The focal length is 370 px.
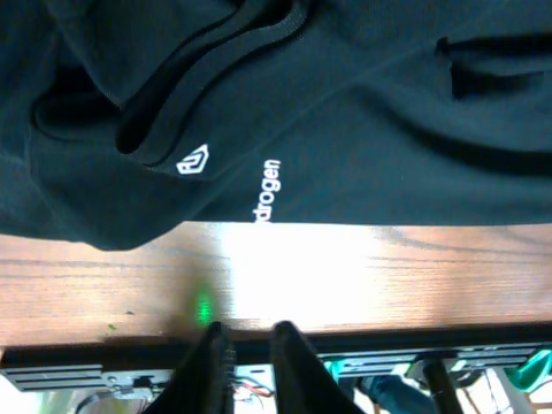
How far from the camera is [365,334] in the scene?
15.89 inches

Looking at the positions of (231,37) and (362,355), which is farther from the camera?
(362,355)

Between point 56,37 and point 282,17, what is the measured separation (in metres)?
0.10

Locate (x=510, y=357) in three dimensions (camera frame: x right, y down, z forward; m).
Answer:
(0.262, 0.169, 0.433)

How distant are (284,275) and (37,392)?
31.9cm

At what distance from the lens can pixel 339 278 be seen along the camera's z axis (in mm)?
329

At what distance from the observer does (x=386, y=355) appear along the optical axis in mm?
405

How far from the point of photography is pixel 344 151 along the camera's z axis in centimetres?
21.8

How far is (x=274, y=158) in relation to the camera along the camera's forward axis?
218 millimetres

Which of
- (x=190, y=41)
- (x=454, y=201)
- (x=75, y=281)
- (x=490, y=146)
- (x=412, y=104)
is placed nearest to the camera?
(x=190, y=41)

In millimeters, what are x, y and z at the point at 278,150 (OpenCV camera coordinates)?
(1, -32, 214)

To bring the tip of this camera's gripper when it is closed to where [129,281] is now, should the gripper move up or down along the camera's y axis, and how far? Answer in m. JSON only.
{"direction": "down", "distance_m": 0.028}

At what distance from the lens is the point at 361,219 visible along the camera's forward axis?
264 millimetres

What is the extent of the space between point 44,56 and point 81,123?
31 mm

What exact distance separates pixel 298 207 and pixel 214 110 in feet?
0.33

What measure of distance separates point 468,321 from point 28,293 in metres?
0.43

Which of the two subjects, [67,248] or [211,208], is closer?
[211,208]

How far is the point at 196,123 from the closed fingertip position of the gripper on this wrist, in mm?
106

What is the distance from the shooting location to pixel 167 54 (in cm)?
15.0

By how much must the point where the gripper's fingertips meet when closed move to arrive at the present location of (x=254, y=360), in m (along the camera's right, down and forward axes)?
(-0.014, 0.120, 0.277)

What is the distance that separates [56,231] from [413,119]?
23.6 centimetres

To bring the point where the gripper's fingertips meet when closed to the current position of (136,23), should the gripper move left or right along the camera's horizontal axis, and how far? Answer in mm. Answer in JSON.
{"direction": "left", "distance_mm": 44}

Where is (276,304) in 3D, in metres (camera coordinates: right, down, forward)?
(0.000, 0.090, 0.348)

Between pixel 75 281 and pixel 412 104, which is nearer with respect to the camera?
pixel 412 104

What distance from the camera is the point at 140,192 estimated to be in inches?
7.77

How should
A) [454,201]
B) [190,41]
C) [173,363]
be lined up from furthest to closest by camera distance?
[173,363] → [454,201] → [190,41]

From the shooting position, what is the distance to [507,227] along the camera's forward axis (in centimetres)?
30.5
